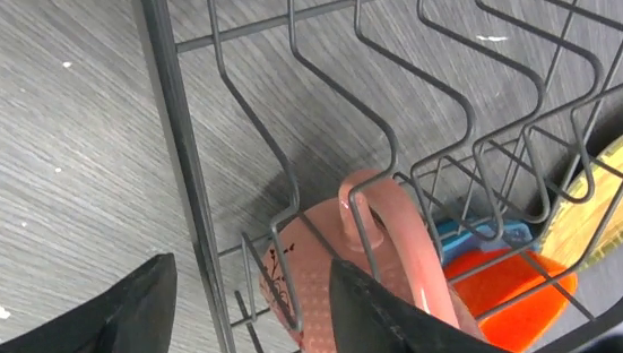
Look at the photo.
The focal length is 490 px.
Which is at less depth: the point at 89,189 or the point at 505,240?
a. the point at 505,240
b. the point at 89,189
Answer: b
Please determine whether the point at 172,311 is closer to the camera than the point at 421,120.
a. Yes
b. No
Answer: a
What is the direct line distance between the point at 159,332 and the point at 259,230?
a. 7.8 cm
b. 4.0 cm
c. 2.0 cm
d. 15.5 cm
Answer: d
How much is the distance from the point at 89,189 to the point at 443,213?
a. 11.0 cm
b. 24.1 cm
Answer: b
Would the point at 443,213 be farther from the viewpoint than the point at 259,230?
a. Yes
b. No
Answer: a
